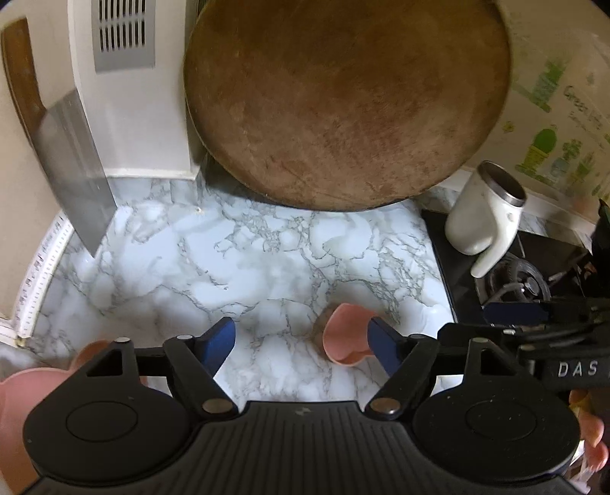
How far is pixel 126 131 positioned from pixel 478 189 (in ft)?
1.525

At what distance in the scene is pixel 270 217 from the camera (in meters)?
0.390

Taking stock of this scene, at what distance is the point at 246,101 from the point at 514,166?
1.867 feet

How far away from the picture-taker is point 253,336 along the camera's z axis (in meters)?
0.286

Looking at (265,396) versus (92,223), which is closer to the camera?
(265,396)

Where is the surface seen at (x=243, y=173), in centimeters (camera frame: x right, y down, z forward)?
(-7.2, -9.9, 33.6)

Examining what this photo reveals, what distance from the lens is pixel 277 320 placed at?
0.302 metres

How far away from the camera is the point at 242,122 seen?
0.276 m

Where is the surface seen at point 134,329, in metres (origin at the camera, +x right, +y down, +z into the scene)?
(-0.179, 0.082, 0.260)

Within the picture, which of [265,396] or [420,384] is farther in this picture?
[265,396]

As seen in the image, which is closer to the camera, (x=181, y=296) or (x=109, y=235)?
(x=181, y=296)

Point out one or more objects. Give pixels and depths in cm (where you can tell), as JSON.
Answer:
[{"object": "marble tabletop", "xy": [228, 266], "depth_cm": 33.1}, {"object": "pink bear-shaped plate", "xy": [23, 385]}, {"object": "cleaver", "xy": [74, 175], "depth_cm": 23.9}, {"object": "heart-shaped pink dish", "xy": [348, 345], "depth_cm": 28.6}]

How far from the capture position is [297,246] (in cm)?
36.8

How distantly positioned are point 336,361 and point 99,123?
1.287 ft

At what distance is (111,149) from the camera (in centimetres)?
29.3

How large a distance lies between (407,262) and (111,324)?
386 mm

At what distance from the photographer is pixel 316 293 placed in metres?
0.330

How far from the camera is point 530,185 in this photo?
0.512 meters
